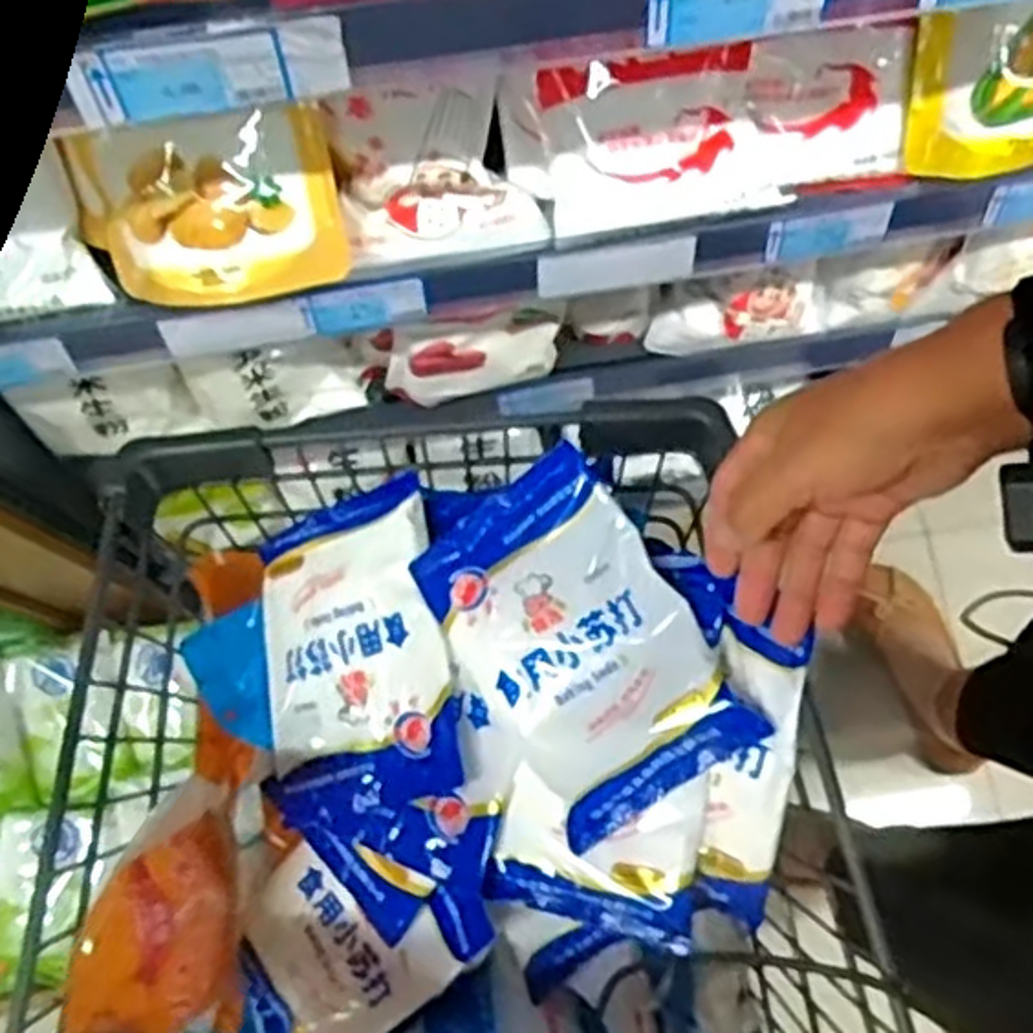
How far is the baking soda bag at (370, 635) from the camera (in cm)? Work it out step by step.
Endpoints: (388, 482), (397, 796)
Actual size ~ 19.2 cm
Apparent size = sqrt((397 - 388)**2 + (796 - 482)**2) = 314 px
Focal length ~ 1040 px
Distance from the camera = focal length * actual size / apparent size = 1040 * 19.2 / 314 = 63.6 cm
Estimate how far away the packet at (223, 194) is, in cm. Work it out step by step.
Endpoints: (80, 229), (338, 194)
Actual size ~ 15.1 cm
Apparent size = sqrt((338 - 80)**2 + (229 - 194)**2) = 260 px
Distance from the camera = focal length * actual size / apparent size = 1040 * 15.1 / 260 = 60.4 cm
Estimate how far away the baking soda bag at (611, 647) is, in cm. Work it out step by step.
Endpoints: (490, 494), (675, 790)
Actual size ~ 19.1 cm
Apparent size = sqrt((675 - 490)**2 + (790 - 494)**2) = 349 px
Distance from the camera = focal length * actual size / apparent size = 1040 * 19.1 / 349 = 56.9 cm
